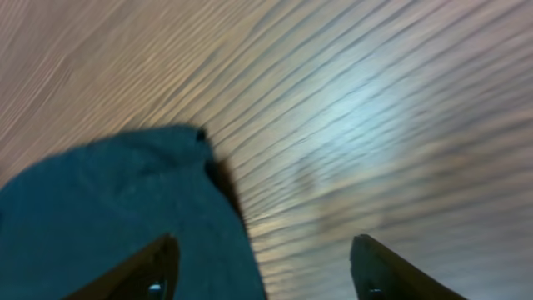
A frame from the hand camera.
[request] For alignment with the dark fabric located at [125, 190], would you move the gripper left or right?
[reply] left
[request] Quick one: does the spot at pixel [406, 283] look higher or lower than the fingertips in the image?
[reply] lower
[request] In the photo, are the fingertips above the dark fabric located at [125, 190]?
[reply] no
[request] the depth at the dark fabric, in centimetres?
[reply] about 23.2 centimeters
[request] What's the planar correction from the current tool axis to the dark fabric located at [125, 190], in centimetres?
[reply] left 12.1 centimeters / down 5.8 centimeters
